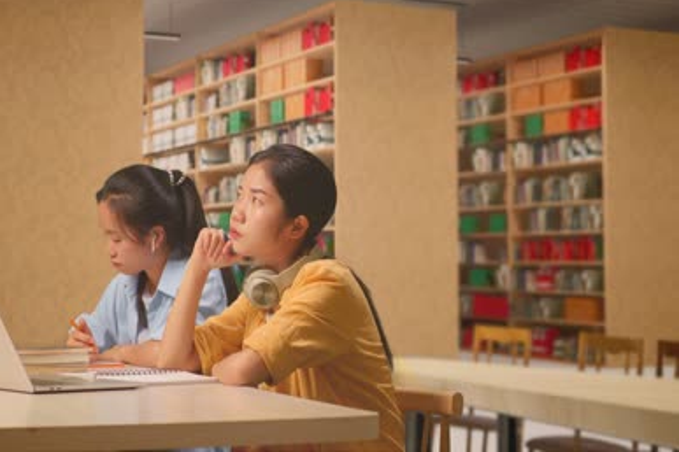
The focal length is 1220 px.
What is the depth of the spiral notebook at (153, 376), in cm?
234.0
